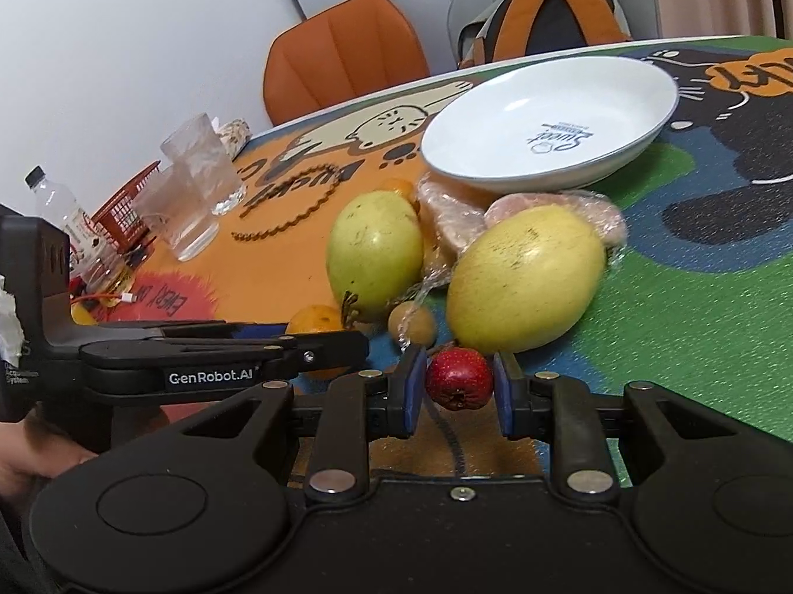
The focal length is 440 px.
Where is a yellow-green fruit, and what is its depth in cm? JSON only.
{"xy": [523, 284], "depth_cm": 17.8}
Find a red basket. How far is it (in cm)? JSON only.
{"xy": [118, 215], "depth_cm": 58.5}
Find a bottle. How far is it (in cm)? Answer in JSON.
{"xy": [95, 261], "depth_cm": 43.8}
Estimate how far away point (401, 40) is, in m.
1.069
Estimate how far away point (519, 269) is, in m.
0.180
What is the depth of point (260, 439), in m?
0.066
